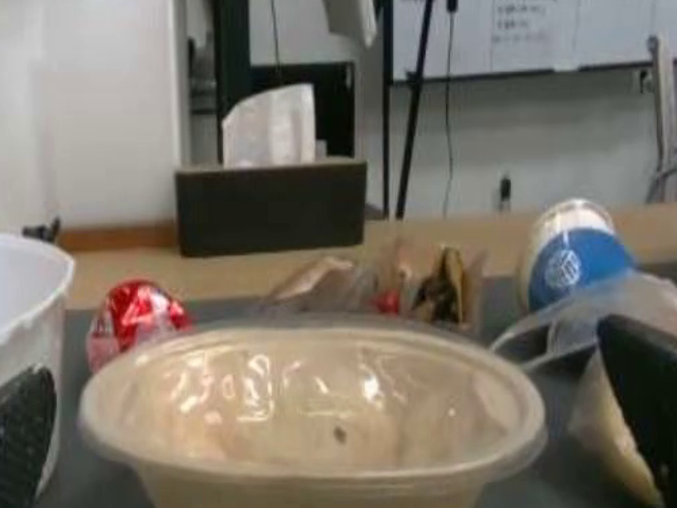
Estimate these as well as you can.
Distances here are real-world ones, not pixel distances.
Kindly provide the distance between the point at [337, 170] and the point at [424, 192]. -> 7.9 feet
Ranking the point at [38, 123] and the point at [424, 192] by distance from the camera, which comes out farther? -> the point at [424, 192]
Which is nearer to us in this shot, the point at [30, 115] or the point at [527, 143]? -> the point at [30, 115]
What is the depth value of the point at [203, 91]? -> 6.2 feet
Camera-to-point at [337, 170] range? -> 2.6 feet
